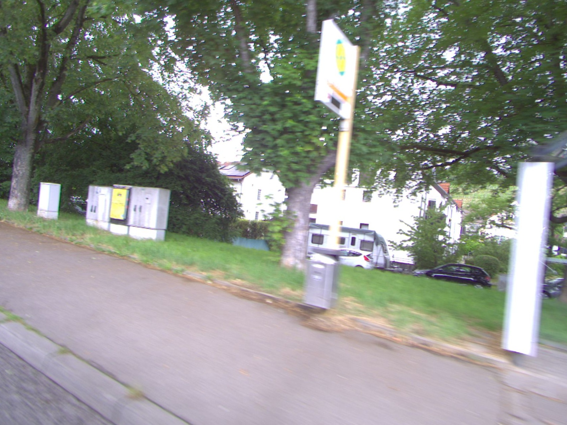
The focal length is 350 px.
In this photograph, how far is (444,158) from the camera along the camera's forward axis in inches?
547

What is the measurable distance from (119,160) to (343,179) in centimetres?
1556

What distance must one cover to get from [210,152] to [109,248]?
11446 millimetres

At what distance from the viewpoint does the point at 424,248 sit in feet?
69.8

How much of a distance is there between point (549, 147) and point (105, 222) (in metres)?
11.1

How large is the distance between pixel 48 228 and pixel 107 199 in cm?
181

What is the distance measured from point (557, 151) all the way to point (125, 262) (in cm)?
713

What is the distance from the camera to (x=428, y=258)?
22160 mm

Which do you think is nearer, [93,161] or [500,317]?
[500,317]

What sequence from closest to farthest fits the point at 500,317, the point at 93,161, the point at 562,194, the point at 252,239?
the point at 500,317
the point at 93,161
the point at 562,194
the point at 252,239

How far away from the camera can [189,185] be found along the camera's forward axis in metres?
17.0

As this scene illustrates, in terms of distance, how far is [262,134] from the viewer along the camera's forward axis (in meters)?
7.15

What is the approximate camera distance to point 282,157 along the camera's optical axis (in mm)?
6824

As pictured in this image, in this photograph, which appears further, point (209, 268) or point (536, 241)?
point (209, 268)

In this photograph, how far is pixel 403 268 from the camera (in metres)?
23.6

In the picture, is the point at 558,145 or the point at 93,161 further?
the point at 93,161

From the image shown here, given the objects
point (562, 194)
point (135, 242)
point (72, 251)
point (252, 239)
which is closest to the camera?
point (72, 251)

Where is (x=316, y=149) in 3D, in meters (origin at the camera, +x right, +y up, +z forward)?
(0.74, 1.31, 7.61)

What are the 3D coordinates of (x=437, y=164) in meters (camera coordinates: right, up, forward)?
(6.56, 1.98, 14.62)

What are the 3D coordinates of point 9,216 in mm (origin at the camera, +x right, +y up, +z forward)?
(-8218, -113, 11012)

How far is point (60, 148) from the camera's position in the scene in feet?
55.7

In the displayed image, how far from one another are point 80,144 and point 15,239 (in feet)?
36.5

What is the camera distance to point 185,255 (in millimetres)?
7682
